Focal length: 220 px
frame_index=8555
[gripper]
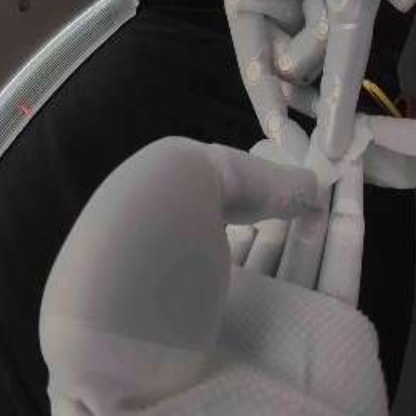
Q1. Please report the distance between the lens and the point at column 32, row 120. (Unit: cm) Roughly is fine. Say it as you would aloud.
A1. Ninety-eight centimetres.

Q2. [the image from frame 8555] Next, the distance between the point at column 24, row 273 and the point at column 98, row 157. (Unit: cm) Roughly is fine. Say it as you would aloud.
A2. Fifty-one centimetres.

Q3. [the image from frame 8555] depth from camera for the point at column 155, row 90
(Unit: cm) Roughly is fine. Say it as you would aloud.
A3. Ninety-one centimetres.

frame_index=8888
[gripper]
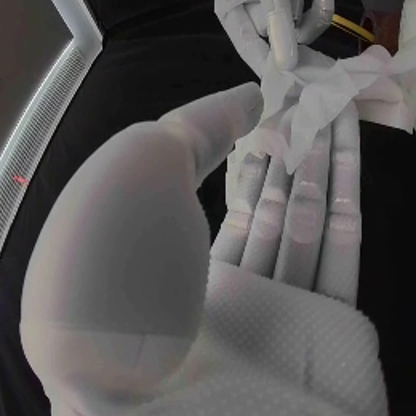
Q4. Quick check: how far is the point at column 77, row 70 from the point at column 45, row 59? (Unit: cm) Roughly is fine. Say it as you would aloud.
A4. Twenty-four centimetres.

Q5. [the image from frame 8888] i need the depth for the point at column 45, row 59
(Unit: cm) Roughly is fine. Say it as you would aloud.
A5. Ninety-six centimetres.

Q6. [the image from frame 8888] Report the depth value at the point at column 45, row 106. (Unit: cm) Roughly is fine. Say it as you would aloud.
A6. One hundred five centimetres.

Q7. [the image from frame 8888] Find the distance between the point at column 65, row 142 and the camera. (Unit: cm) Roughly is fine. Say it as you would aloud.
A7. One hundred five centimetres.

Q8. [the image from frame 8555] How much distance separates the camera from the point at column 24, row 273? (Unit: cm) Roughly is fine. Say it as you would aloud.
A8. Sixty-nine centimetres.

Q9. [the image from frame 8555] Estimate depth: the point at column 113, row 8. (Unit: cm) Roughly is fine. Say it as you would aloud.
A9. One hundred eight centimetres.

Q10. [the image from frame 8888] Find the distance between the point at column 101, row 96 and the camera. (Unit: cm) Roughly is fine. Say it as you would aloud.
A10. One hundred seven centimetres.

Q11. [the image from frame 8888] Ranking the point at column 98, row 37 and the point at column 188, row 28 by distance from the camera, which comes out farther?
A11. The point at column 98, row 37.

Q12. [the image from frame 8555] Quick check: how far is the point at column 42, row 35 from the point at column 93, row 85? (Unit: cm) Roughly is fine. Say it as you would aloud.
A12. Forty-three centimetres.

